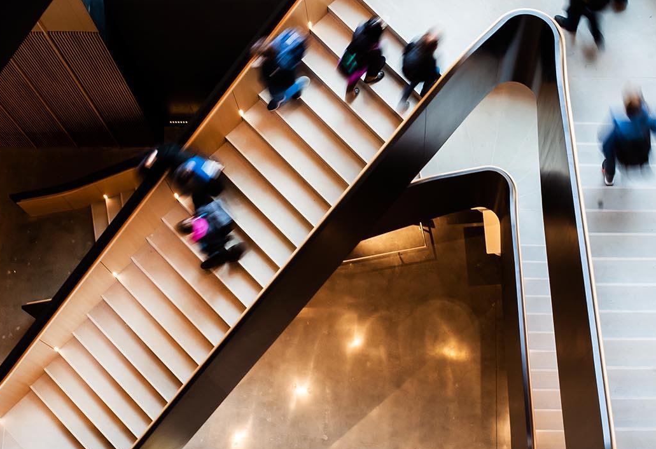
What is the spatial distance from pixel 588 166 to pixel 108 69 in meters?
7.87

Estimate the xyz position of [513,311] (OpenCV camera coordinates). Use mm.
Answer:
(2319, 1100, 9803)

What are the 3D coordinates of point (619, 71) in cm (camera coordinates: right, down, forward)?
(360, -190, 945)

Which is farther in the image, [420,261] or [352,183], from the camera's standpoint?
[420,261]

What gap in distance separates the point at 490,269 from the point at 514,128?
3.71 metres

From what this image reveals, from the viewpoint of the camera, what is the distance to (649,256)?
7.70 m

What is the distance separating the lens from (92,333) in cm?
1002

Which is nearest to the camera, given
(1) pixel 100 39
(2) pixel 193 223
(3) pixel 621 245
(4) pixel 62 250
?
(3) pixel 621 245

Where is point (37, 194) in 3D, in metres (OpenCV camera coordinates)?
(-5.13, -0.56, 15.21)

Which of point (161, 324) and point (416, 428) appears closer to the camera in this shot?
point (161, 324)

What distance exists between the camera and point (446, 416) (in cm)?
1312

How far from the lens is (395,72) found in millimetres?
9829

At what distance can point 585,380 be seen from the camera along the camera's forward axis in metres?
5.57

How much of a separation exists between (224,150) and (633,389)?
18.8 feet

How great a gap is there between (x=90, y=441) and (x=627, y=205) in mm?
6744

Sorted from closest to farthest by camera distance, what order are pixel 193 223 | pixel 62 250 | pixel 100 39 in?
1. pixel 193 223
2. pixel 100 39
3. pixel 62 250

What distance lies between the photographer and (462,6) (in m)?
10.5

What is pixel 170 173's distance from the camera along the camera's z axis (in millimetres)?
9552

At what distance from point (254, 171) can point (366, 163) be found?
1.44 metres

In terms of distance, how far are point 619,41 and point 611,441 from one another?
6.24 meters

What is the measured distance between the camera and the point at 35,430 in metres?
9.95

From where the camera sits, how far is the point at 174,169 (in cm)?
952

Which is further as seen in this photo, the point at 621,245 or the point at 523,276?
the point at 523,276
